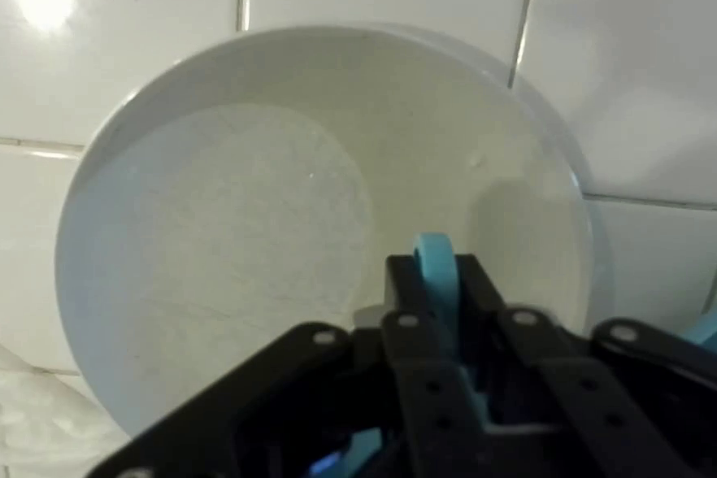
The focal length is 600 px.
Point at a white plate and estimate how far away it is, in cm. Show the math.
Position in the image: (327, 140)
Edges: (56, 264), (554, 147)
Size in pixels = √((554 − 56)² + (264 − 147)²) = 512 px
Real size ≈ 19.9 cm
Distance = focal length × real size / size in pixels = 600 × 19.9 / 512 = 23.3 cm
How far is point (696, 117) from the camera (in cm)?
24.5
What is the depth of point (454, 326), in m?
0.157
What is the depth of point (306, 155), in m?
0.244
